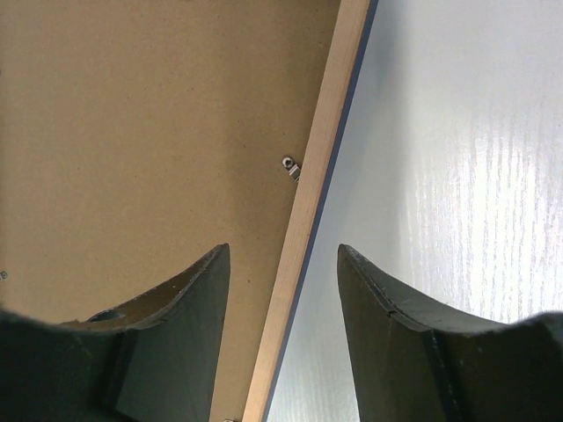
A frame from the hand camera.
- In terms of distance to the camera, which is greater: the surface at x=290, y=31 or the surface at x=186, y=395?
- The surface at x=290, y=31.
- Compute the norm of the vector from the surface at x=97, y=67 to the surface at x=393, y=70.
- Roughly 23.1 centimetres.
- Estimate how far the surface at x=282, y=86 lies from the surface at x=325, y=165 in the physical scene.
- Roughly 6.1 centimetres.
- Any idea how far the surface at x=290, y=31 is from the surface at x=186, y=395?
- Roughly 20.8 centimetres.
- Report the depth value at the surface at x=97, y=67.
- Roughly 27.8 centimetres.
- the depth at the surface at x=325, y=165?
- Roughly 20.8 centimetres.
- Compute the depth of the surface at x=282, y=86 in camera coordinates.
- Roughly 22.4 centimetres.
